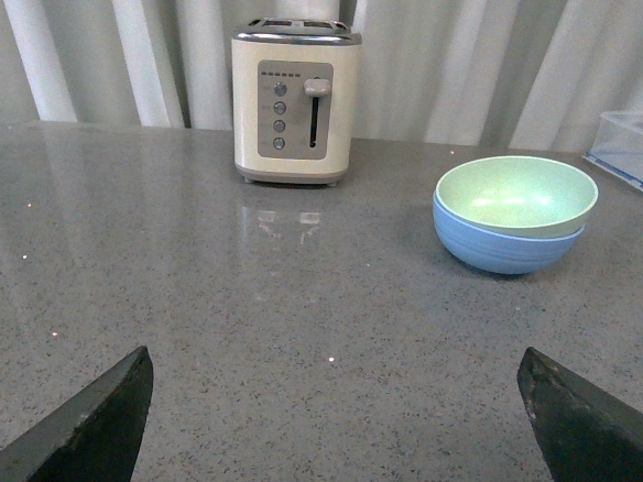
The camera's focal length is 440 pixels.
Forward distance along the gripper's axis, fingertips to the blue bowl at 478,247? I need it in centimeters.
26.5
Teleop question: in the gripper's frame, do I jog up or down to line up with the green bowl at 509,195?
down
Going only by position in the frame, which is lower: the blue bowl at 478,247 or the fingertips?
The fingertips
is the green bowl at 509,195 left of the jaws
No
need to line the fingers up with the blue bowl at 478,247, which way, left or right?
right
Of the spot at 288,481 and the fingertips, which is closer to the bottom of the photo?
The spot at 288,481
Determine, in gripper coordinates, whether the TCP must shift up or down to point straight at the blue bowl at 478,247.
down
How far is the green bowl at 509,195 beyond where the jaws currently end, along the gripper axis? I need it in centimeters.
36.0
